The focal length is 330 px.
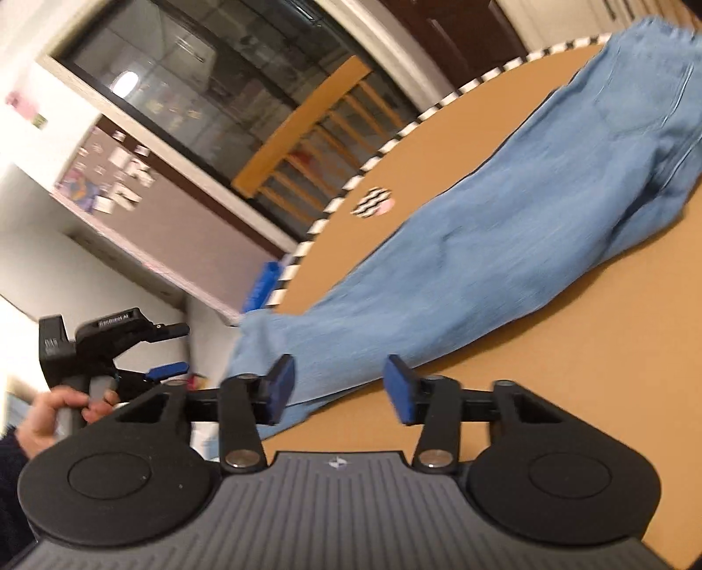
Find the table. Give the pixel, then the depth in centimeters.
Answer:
[571,351], 18.8 centimeters

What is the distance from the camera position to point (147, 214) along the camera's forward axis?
1.44m

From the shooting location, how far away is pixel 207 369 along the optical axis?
105.34 inches

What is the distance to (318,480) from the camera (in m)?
0.06

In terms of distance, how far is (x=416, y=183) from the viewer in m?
0.42

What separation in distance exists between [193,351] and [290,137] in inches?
117.54

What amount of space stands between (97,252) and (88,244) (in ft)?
0.42

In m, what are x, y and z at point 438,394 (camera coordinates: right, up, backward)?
(0.028, -0.030, -0.093)

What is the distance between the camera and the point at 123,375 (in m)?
0.32

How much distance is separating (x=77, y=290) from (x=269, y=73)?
2354 mm

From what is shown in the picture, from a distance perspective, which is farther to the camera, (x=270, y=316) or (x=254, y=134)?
(x=254, y=134)

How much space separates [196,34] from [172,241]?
131.1 cm

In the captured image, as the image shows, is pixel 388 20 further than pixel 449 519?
Yes

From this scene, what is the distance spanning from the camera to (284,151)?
0.81 meters

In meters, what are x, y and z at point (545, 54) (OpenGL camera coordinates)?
(0.323, 0.389, -0.349)

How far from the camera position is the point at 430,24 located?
1448 millimetres

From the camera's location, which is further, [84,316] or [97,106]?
[84,316]

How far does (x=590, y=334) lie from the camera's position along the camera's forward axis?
0.599 ft
